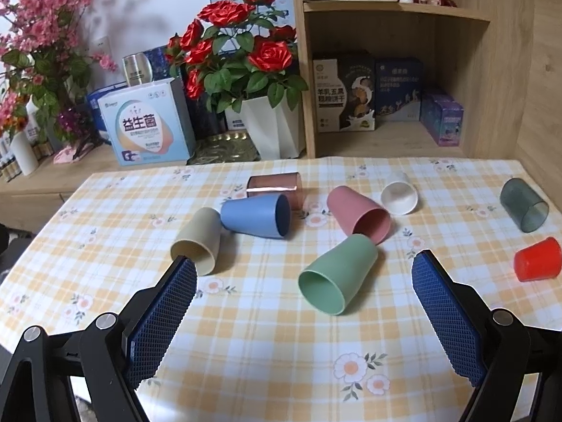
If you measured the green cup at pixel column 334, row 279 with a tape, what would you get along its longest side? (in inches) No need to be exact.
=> It measures roughly 5 in.
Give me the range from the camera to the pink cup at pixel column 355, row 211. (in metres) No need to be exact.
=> About 0.43 m from the camera.
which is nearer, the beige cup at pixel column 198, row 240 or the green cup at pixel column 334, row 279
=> The nearer one is the green cup.
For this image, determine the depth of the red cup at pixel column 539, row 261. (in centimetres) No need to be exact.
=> Estimated at 32 cm.
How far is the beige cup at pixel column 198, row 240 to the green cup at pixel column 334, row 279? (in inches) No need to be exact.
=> About 8 in apart.
